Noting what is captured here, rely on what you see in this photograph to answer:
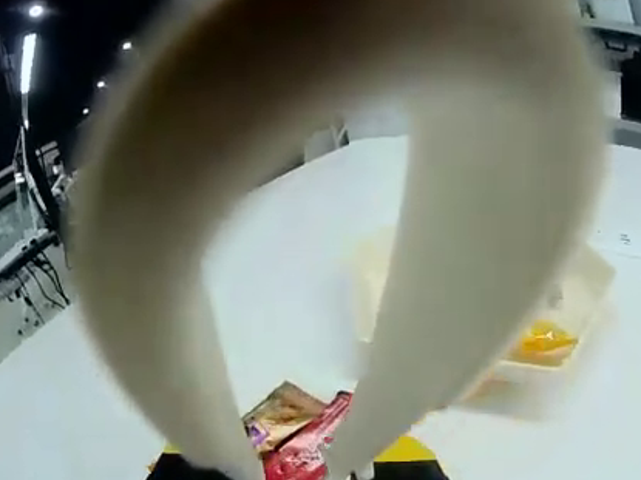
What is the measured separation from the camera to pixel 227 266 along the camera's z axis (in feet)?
1.35

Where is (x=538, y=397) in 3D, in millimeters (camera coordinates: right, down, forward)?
(134, 88, 146)

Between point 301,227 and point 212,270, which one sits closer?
point 212,270

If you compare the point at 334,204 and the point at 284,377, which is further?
the point at 334,204

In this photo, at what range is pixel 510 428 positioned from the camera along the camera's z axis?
0.445 ft

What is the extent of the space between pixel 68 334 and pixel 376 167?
0.66m

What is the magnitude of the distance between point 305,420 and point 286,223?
0.37m

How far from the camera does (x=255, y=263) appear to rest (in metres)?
0.40

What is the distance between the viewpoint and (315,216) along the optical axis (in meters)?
0.49

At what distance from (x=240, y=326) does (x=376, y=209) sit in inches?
10.54

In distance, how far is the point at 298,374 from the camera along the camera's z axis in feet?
0.71

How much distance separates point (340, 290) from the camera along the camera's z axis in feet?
0.99

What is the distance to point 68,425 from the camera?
19.3 cm

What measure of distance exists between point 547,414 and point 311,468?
138mm

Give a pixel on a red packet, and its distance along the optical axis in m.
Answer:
(298, 468), 0.134 m

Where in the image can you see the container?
[584, 287]

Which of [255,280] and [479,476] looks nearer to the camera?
[479,476]

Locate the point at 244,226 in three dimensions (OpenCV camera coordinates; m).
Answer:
(-0.129, -0.025, 0.546)

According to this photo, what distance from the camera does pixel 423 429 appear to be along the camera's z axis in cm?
15.4
